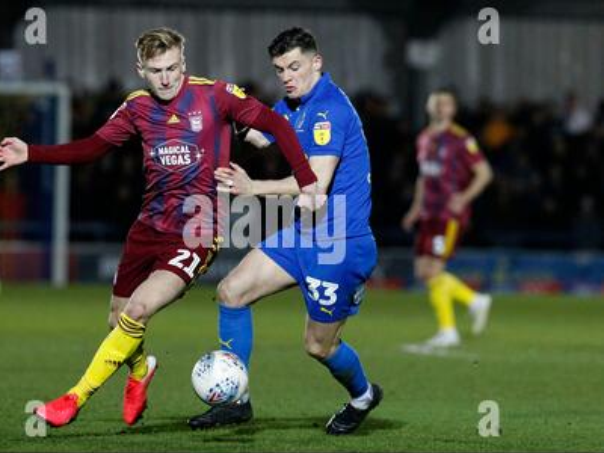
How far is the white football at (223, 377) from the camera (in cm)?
1728.1
